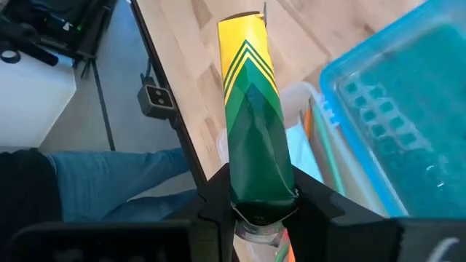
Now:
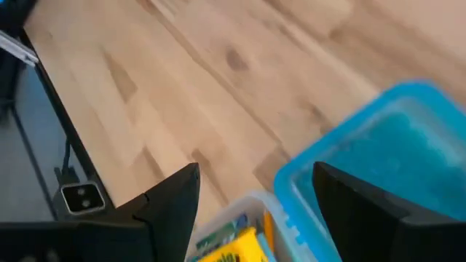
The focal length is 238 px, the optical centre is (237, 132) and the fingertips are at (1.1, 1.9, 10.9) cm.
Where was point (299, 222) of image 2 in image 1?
[335, 107]
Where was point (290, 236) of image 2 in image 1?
[325, 117]
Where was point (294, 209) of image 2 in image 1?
[333, 99]
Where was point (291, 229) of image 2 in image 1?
[327, 111]
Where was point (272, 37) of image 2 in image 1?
out of view
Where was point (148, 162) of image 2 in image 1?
[214, 76]
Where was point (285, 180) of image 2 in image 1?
[328, 79]
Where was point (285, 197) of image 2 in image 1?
[326, 91]
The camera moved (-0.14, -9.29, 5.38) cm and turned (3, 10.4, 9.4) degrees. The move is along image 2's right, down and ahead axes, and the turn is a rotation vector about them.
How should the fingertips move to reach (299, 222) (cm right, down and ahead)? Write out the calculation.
Same point in image 1: (335, 107)
Lens distortion: small
Corrected for the turn = (335, 107) rotated by (-3, -10.4, -9.4) degrees = (283, 109)
Parallax in y = 109 - 222 = -113 px
Pixels from centre = 109 - 132 = -23 px
Depth = (focal length × move down - pixels from centre × move ahead) / parallax = (238 × (-9.29) - (-23) × 5.38) / (-113) = (-2211.02 - (-123.74)) / (-113) = -2087.28 / (-113) = 18.5 cm
Right of the camera = (x - centre x) × depth / focal length = (299 - 237) × 18.5 / 238 = 4.8 cm
Down from the camera = (y - centre y) × depth / focal length = (222 - 132) × 18.5 / 238 = 7.0 cm
From the fingertips = (right, down, depth) - fingertips = (4.8, 7.0, 18.5) - (1.1, 1.9, 10.9) = (3.7, 5.1, 7.6) cm
Is that point where the fingertips would close? no
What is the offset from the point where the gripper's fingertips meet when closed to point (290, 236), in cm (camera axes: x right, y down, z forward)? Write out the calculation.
Same point in image 1: (325, 117)
Lens distortion: small
Corrected for the turn = (325, 117) rotated by (-3, -10.4, -9.4) degrees = (276, 120)
Parallax in y = 120 - 236 = -116 px
Pixels from centre = 120 - 132 = -12 px
Depth = (focal length × move down - pixels from centre × move ahead) / parallax = (238 × (-9.29) - (-12) × 5.38) / (-116) = (-2211.02 - (-64.56)) / (-116) = -2146.46 / (-116) = 18.5 cm
Right of the camera = (x - centre x) × depth / focal length = (290 - 237) × 18.5 / 238 = 4.1 cm
Down from the camera = (y - centre y) × depth / focal length = (236 - 132) × 18.5 / 238 = 8.1 cm
From the fingertips = (right, down, depth) - fingertips = (4.1, 8.1, 18.5) - (1.1, 1.9, 10.9) = (3.0, 6.2, 7.6) cm
Is that point where the fingertips would close? no
